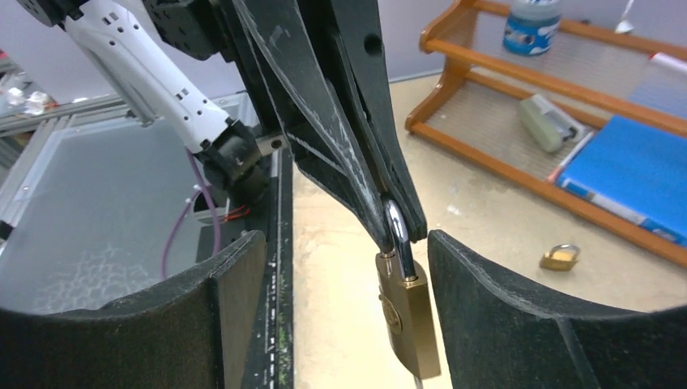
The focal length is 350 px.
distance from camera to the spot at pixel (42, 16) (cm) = 37.4
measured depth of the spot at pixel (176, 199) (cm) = 62.4
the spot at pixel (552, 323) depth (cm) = 5.8
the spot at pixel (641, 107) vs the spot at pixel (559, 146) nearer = spot at pixel (641, 107)
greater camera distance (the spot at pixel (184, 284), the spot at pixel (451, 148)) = spot at pixel (451, 148)
